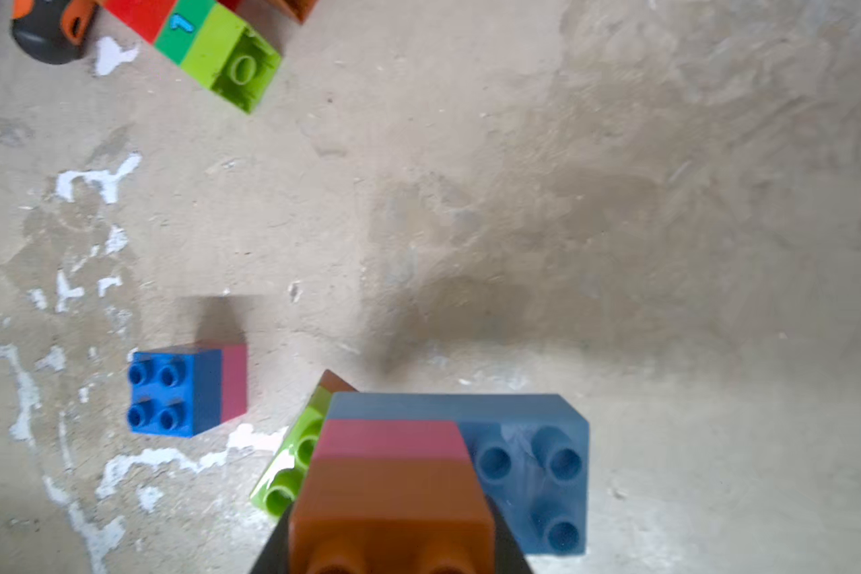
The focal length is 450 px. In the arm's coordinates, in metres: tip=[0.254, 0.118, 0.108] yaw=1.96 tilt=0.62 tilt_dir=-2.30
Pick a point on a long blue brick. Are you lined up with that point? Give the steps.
Long blue brick: pixel (522, 432)
Spot straight below the gripper: (385, 526)
Error right in the image ≈ 0.028 m
Error up in the image ≈ 0.015 m
Image right, in the arm's axes = (cos(yaw), sin(yaw)) = (cos(1.96), sin(1.96)) = (-0.379, 0.925)
Image up, in the arm's axes = (-sin(yaw), cos(yaw)) = (-0.925, -0.379)
Move = error right × image right + error up × image up = 0.028 × (-0.379, 0.925) + 0.015 × (-0.925, -0.379) = (-0.024, 0.020) m
Target = tip + move = (0.254, 0.118) + (-0.024, 0.020) = (0.230, 0.138) m
Length of the move = √((-0.024)² + 0.020²) = 0.031 m
Lined up (within 0.02 m)? 0.031 ≥ 0.02, so no
